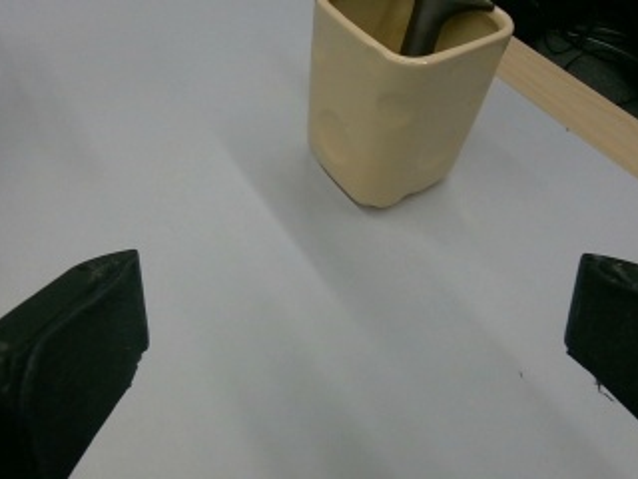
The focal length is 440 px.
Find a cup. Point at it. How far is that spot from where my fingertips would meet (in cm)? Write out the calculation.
Where the fingertips would meet: at (352, 264), depth ≈ 11.2 cm
Cup: at (393, 102), depth ≈ 20.5 cm
Forward = object depth - fingertip depth = 20.5 - 11.2 = 9.3 cm
Right of the fingertips ≈ 2.7 cm
Down from the fingertips ≈ -7.1 cm
Straight-line distance = √(forward² + right² + down²) = √(9.3² + 2.7² + (-7.1)²) = 12.0 cm
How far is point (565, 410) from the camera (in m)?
0.216
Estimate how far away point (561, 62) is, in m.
1.538
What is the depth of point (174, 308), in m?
0.236
